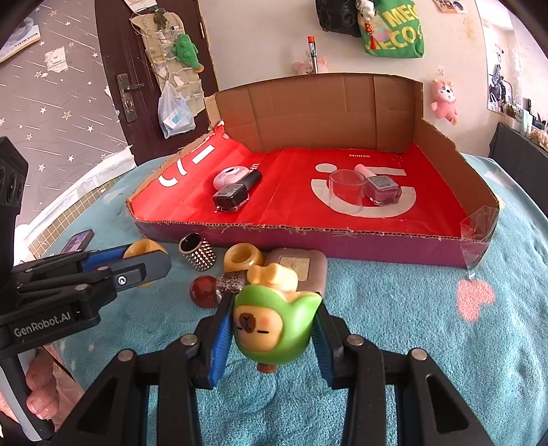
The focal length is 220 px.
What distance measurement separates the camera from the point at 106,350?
0.130m

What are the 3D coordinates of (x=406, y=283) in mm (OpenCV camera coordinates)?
(105, 45, 148)

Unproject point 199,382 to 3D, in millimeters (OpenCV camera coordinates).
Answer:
(-26, 53, 58)

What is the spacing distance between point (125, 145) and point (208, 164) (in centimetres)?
72.0

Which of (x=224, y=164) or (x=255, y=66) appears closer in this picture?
(x=224, y=164)

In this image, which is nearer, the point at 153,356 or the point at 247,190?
the point at 153,356

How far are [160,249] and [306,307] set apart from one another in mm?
115

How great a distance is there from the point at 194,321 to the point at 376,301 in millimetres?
141

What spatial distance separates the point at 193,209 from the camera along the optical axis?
0.272 metres

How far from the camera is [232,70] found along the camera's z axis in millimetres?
1210

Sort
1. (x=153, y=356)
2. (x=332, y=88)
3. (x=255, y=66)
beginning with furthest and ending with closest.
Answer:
(x=255, y=66), (x=332, y=88), (x=153, y=356)

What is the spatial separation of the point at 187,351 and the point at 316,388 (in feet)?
0.277

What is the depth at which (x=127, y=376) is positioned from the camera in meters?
0.047

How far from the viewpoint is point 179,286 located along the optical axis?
18.4 cm

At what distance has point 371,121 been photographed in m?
0.318

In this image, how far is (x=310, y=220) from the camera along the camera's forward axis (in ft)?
0.727

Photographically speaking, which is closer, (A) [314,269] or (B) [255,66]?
(A) [314,269]

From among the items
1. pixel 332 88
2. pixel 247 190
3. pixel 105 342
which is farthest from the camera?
pixel 332 88

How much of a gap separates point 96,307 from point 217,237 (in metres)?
0.130

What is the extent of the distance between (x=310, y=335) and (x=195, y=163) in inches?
12.43

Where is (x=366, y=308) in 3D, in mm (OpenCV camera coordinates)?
(67, 60, 140)

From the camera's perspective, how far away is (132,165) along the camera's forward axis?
2.652 feet

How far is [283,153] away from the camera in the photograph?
1.224 ft
